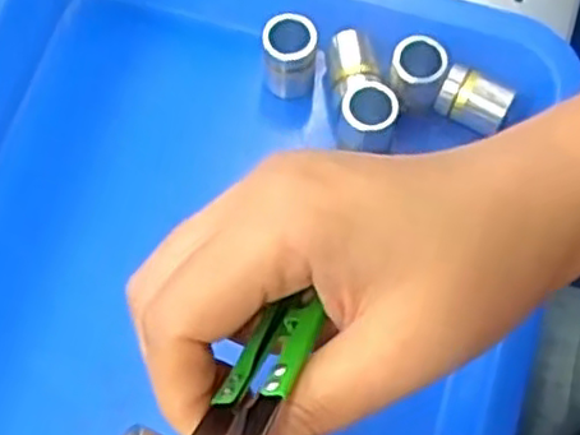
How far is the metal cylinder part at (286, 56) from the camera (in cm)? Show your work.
Edge pixels: (289, 12), (289, 100)
True size ≈ 3.8 cm
Apparent size = 100 - 12 = 88 px
Focal length ≈ 790 px
Distance = focal length · true size / apparent size = 790 · 3.8 / 88 = 34.1 cm
